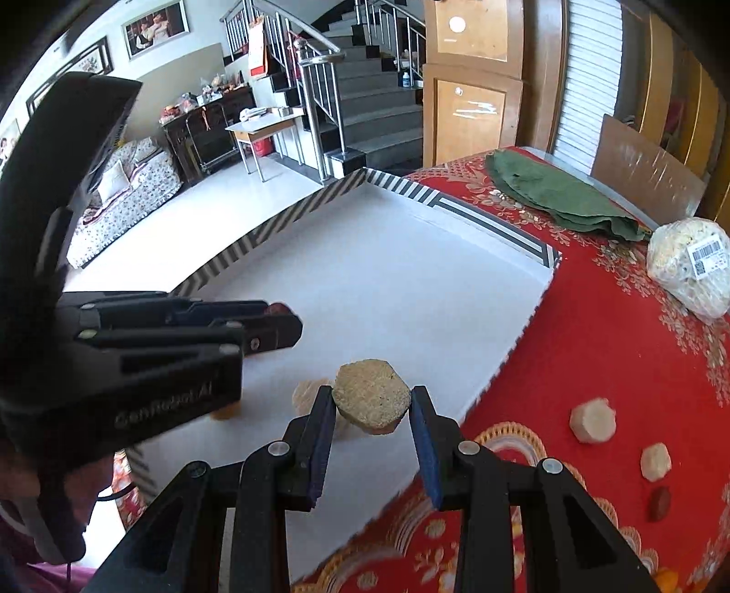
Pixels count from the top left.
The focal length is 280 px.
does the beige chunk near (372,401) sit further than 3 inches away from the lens yes
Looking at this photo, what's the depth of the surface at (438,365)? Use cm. 18.1 centimetres
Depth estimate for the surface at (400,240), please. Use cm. 25.4 centimetres
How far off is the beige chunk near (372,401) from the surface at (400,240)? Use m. 0.181 metres
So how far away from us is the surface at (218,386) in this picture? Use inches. 3.0 inches
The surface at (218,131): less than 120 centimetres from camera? no
